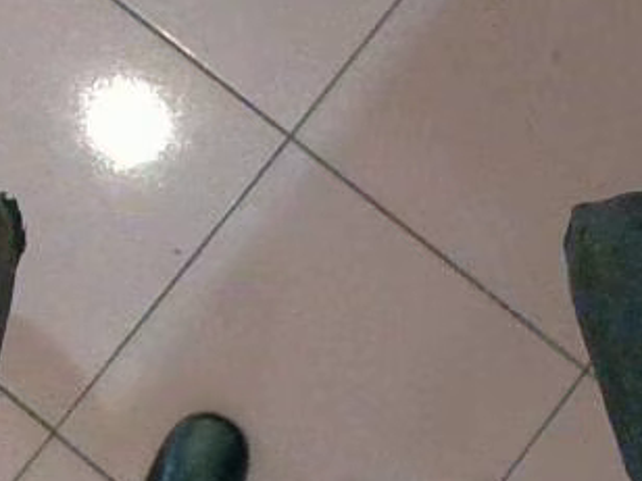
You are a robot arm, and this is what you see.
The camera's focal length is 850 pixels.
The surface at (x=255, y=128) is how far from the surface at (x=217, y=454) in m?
0.248
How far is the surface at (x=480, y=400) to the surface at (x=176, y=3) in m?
0.386
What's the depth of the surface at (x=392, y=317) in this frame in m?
0.653
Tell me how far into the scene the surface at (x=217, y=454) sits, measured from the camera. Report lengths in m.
0.622
